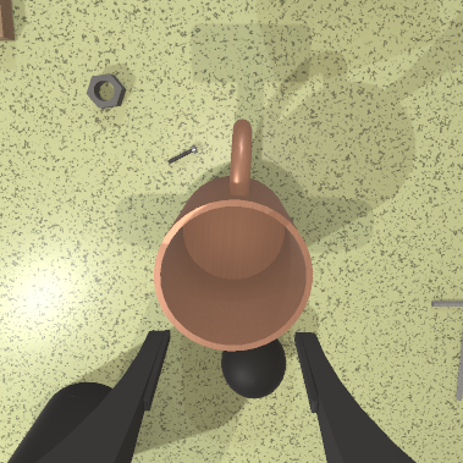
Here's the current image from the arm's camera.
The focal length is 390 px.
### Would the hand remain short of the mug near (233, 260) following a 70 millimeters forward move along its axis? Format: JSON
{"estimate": true}

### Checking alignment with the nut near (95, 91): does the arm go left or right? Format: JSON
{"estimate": "left"}

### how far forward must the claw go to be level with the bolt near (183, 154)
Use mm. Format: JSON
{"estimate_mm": 120}

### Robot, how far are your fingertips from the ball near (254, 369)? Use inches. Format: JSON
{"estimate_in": 4.2}

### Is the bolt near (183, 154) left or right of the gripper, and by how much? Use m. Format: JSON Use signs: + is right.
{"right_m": -0.033}

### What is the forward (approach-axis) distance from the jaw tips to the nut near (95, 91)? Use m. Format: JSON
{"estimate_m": 0.119}

